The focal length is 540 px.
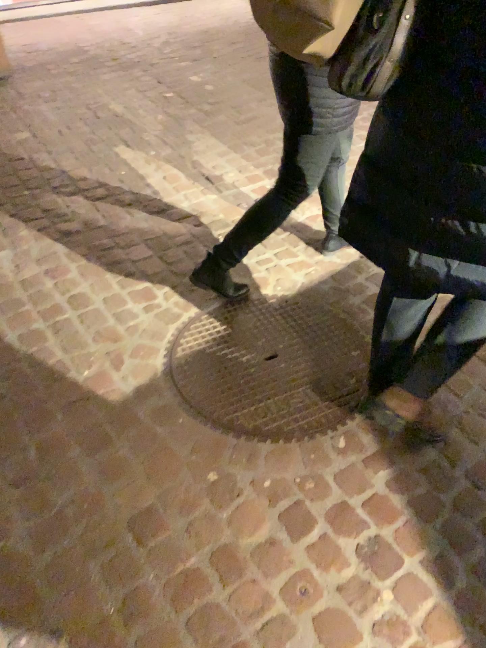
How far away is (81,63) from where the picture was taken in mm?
4074

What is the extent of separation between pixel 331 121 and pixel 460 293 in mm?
711

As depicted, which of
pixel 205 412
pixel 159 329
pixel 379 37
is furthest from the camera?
pixel 159 329

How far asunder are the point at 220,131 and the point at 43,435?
235 centimetres

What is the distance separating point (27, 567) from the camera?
1.28 m

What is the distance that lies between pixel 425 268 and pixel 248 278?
111cm

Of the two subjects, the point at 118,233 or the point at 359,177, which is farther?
the point at 118,233

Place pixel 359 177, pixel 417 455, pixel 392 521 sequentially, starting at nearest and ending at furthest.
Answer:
pixel 359 177 → pixel 392 521 → pixel 417 455

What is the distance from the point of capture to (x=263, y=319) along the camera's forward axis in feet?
6.64

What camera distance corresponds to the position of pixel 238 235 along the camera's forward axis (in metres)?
1.90

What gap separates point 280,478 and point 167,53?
396cm

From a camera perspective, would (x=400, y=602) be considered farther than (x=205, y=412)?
No

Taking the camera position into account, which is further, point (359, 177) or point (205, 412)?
point (205, 412)

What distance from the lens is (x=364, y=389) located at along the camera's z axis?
174cm

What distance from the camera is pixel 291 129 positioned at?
5.40ft

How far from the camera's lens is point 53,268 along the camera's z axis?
2.22 m

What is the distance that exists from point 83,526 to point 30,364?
0.64 meters

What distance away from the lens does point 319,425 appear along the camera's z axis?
1640mm

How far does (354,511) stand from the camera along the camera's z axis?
141cm

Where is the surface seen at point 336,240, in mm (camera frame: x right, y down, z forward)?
(397, -321, 2266)

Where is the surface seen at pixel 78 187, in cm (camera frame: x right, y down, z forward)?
(-83, -66, 273)

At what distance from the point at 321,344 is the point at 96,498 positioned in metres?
0.91

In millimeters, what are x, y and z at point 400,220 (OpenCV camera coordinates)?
(333, -204, 1139)
